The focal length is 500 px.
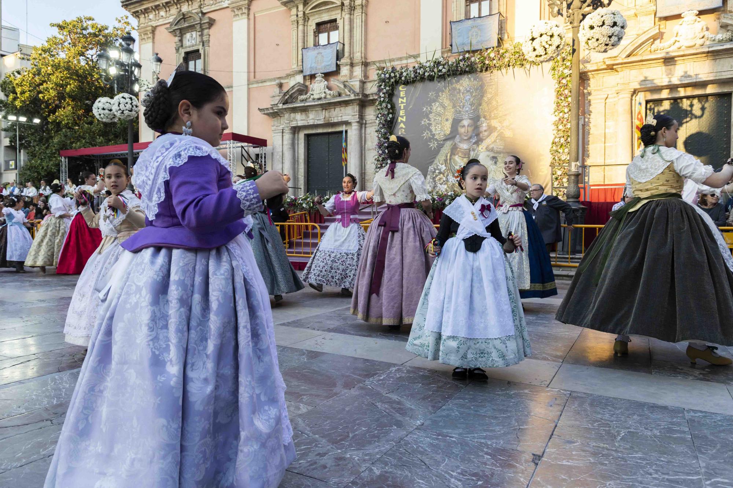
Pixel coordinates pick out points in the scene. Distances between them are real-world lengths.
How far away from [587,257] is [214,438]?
11.2ft

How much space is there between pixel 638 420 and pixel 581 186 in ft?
34.7

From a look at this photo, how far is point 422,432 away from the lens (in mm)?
2510

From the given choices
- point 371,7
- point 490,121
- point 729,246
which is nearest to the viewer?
point 729,246

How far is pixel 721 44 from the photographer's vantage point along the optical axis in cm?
1109

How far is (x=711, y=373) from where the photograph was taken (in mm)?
3533

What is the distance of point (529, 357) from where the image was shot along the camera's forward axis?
3.93 metres

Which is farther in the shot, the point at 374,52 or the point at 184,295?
the point at 374,52

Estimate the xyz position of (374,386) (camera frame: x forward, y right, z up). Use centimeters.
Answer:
(321, 5, -91)

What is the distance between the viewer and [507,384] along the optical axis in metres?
3.29

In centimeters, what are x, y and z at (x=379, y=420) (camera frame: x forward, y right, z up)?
(266, 7, -94)

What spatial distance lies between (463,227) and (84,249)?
28.8ft

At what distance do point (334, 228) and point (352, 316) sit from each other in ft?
5.82

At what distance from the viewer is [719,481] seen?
6.59ft

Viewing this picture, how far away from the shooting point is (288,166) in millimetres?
18016

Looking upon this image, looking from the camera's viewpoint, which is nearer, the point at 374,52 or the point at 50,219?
the point at 50,219

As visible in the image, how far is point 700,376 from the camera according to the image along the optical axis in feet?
11.4

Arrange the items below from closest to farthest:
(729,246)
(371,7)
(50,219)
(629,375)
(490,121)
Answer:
(629,375), (729,246), (50,219), (490,121), (371,7)

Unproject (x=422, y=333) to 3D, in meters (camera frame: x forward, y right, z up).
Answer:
(3.49, 0.39, -0.63)

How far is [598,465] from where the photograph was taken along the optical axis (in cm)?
216

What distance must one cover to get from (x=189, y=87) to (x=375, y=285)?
341 centimetres

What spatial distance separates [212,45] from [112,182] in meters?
18.0

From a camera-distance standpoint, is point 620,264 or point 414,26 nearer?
point 620,264
